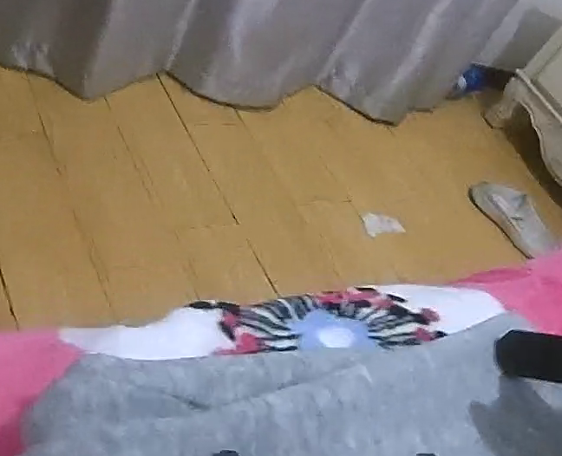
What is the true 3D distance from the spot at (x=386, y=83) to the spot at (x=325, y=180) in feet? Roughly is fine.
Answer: ~1 ft
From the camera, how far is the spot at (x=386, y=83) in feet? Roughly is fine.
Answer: ~4 ft
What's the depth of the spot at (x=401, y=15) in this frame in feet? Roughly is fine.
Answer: ~4 ft
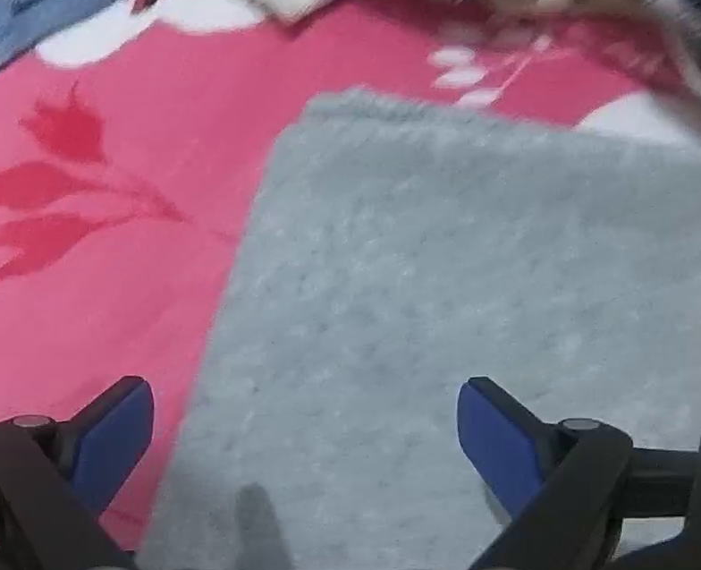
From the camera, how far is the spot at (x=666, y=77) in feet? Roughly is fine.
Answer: ~1 ft
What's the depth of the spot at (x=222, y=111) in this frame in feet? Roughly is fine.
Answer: ~1 ft
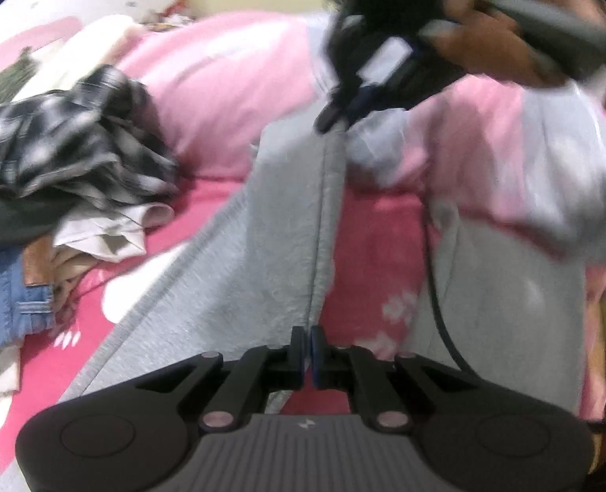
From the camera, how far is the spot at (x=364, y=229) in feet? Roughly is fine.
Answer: ~1 ft
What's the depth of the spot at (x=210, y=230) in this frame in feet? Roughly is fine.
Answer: ~1 ft
